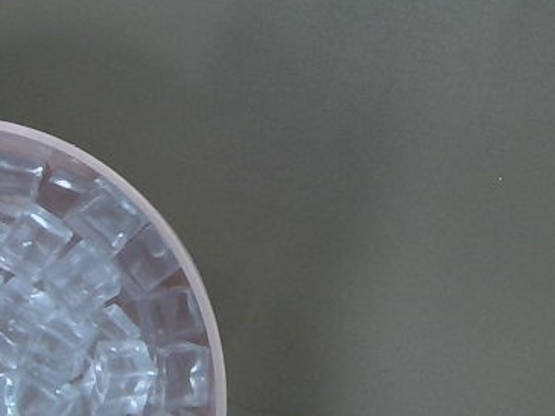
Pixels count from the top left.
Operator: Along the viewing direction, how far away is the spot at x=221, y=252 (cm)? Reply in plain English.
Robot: About 34.3cm from the camera.
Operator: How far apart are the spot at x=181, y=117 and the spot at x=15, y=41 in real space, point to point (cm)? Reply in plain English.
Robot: Approximately 9.3cm.
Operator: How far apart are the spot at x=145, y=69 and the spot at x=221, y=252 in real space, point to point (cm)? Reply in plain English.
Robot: Just about 9.8cm.
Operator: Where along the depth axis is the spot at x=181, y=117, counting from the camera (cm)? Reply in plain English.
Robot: Maybe 34.2cm.
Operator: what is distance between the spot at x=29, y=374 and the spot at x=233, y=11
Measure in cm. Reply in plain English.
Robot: Estimated: 18.8cm.
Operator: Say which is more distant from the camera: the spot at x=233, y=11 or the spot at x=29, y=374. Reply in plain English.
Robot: That would be the spot at x=233, y=11.
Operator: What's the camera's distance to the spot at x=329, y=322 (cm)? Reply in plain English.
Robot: Looks like 34.0cm.
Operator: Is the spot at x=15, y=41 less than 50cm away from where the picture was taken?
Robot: Yes.
